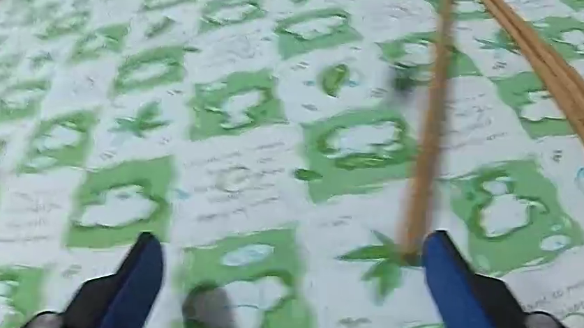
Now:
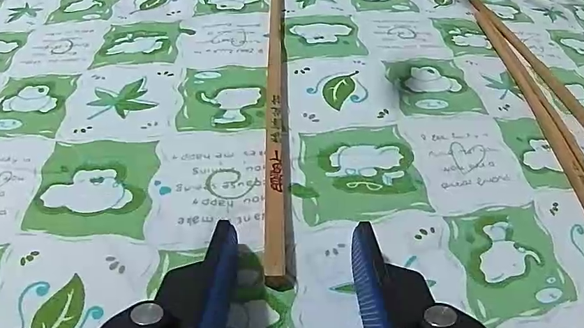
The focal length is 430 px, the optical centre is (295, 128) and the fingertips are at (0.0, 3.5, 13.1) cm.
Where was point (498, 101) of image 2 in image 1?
[493, 61]
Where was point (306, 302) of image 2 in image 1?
[314, 273]
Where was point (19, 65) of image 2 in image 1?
[46, 107]
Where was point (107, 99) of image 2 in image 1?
[125, 124]
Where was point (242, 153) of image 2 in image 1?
[249, 150]
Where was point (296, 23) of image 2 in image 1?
[292, 22]
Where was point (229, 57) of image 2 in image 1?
[232, 66]
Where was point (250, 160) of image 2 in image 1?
[257, 155]
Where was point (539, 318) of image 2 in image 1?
[545, 266]
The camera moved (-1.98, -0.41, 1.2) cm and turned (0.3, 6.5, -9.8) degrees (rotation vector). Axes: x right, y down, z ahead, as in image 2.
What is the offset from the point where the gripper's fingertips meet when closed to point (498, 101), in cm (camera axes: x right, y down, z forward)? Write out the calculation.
Match in image 1: (493, 61)
Lens distortion: significant, but it mostly cancels in the depth
Corrected for the turn = (493, 61) rotated by (-0.3, -6.5, 9.8) degrees = (444, 95)
Parallax in x = 444 - 498 = -54 px
Pixels from centre = 444 - 295 = 149 px
Depth = (focal length * move right - pixels from centre * move ahead) / parallax = (430 * (-1.98) - 149 * 1.2) / (-54) = (-851.4 - 178.8) / (-54) = -1030.2 / (-54) = 19.1 cm
Right of the camera ~ 9.8 cm
Down from the camera ~ -1.3 cm
Offset = (right, down, depth) - fingertips = (9.8, -1.3, 19.1) - (0.0, 3.5, 13.1) = (9.8, -4.8, 6.0) cm
If I closed now, would that point be between the fingertips? no
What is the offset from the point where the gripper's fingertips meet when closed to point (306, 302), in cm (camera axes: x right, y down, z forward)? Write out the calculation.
Match in image 1: (314, 273)
Lens distortion: small
Corrected for the turn = (314, 273) rotated by (-0.3, -6.5, 9.8) degrees = (240, 273)
Parallax in x = 240 - 306 = -66 px
Pixels from centre = 240 - 295 = -55 px
Depth = (focal length * move right - pixels from centre * move ahead) / parallax = (430 * (-1.98) - (-55) * 1.2) / (-66) = (-851.4 - (-66)) / (-66) = -785.4 / (-66) = 11.9 cm
Right of the camera ~ 0.3 cm
Down from the camera ~ 5.1 cm
Offset = (right, down, depth) - fingertips = (0.3, 5.1, 11.9) - (0.0, 3.5, 13.1) = (0.3, 1.6, -1.2) cm
If I closed now, would that point be between the fingertips? maybe
